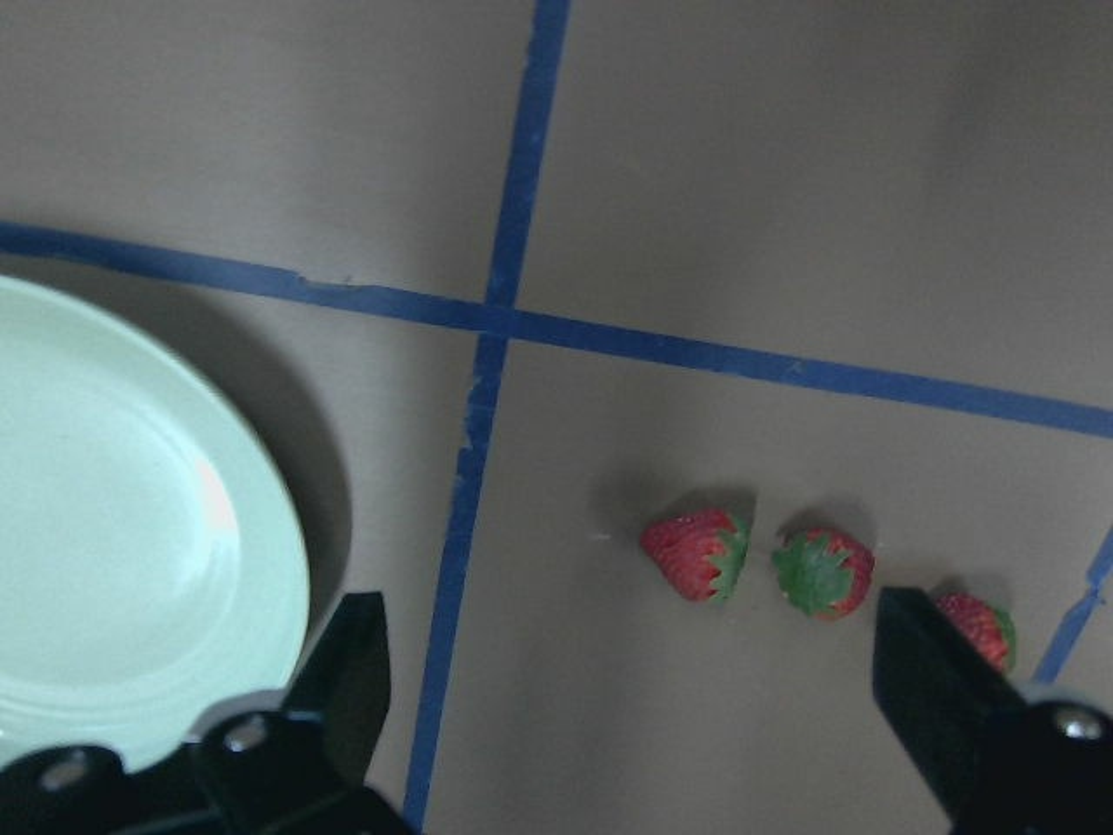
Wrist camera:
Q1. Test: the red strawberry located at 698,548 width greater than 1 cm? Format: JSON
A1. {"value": true}

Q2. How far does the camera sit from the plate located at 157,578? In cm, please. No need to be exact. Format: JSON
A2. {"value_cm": 29}

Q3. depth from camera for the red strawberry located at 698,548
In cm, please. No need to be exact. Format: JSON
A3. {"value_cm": 26}

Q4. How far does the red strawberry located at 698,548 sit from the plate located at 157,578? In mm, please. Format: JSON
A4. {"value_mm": 189}

